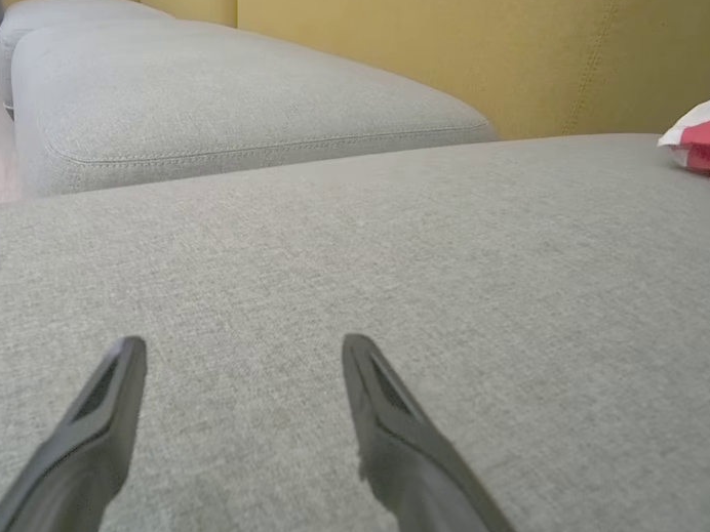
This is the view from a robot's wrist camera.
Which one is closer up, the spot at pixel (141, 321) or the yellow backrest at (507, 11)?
the spot at pixel (141, 321)
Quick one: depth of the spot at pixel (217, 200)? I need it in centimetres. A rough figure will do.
about 25 cm
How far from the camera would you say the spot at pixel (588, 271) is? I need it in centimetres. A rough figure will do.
about 21 cm
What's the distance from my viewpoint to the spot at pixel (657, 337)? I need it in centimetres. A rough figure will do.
about 18 cm
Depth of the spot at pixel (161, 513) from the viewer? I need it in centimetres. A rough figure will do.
about 9 cm
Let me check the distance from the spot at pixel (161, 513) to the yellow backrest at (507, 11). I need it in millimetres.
about 763 mm
